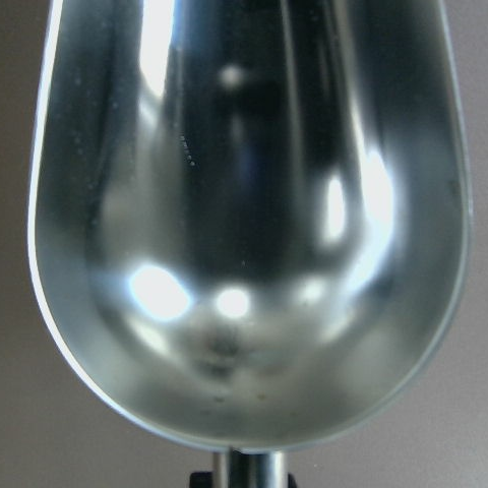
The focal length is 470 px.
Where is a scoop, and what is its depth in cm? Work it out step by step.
Pixel: (251, 214)
Edges: (28, 244), (468, 244)
Size in pixels = 468 − 28 = 440 px
Physical size ≈ 9.6 cm
Depth = focal length × physical size ÷ size in pixels = 470 × 9.6 ÷ 440 = 10.3 cm
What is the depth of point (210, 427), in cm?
8.8
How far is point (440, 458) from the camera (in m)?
0.243
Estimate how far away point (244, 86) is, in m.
0.104
